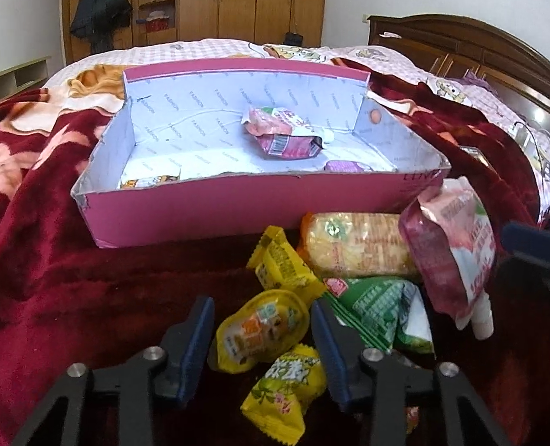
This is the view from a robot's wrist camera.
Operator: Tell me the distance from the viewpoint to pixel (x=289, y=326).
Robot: approximately 10.8 centimeters
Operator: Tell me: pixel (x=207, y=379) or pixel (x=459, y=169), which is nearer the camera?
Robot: pixel (x=207, y=379)
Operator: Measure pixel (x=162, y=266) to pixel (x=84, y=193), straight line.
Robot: approximately 6.1 centimeters
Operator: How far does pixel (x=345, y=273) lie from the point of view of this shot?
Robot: approximately 13.7 centimeters
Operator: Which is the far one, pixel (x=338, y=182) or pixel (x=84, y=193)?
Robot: pixel (x=338, y=182)
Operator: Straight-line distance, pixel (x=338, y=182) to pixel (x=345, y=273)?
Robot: approximately 5.4 centimeters
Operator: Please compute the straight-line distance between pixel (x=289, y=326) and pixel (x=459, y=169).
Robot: approximately 26.2 centimeters
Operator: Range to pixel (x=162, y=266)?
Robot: approximately 13.7 centimeters
